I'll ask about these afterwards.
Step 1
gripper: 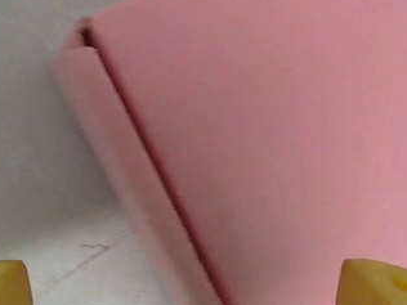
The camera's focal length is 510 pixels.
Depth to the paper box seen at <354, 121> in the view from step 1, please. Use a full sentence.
The depth of the paper box seen at <354, 121> in the view from step 1 is 132 mm.

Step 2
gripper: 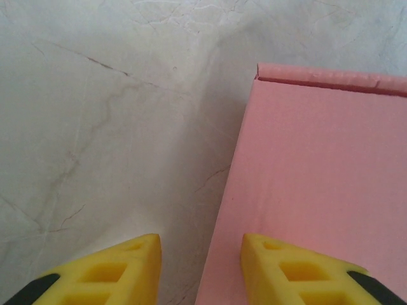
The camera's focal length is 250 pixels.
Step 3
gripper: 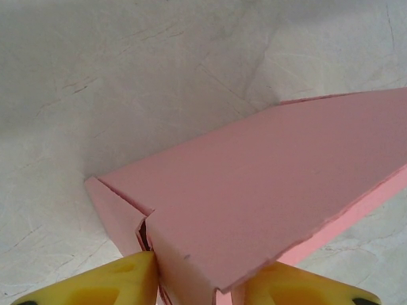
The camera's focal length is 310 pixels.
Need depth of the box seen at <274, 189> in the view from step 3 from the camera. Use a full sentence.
The box seen at <274, 189> in the view from step 3 appears at a camera distance of 94 mm.

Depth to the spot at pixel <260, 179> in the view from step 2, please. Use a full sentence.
The distance from the camera to the spot at pixel <260, 179> in the view from step 2 is 100 mm.

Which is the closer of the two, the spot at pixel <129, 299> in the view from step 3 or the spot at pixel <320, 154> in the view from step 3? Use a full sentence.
Between the spot at pixel <320, 154> in the view from step 3 and the spot at pixel <129, 299> in the view from step 3, the nearer to the camera turns out to be the spot at pixel <129, 299> in the view from step 3.

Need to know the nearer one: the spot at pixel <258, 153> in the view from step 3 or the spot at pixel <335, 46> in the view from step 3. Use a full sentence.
Of the spot at pixel <258, 153> in the view from step 3 and the spot at pixel <335, 46> in the view from step 3, the camera is closer to the spot at pixel <258, 153> in the view from step 3.

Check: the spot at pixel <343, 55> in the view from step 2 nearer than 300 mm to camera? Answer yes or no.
yes

